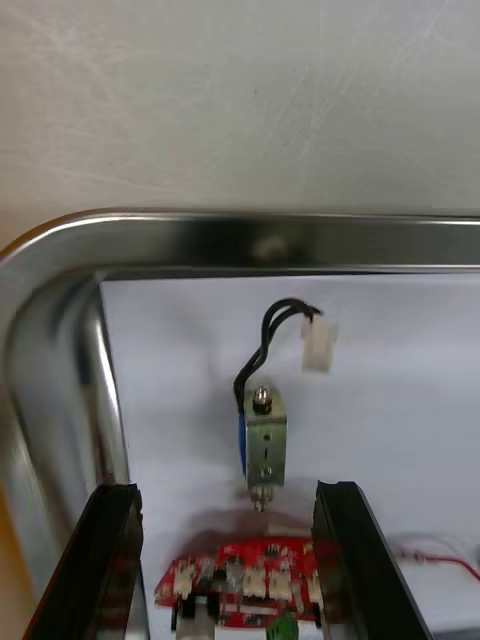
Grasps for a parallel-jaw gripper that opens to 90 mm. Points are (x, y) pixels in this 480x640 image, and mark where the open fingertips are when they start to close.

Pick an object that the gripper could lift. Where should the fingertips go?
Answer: [[207, 430], [309, 422]]

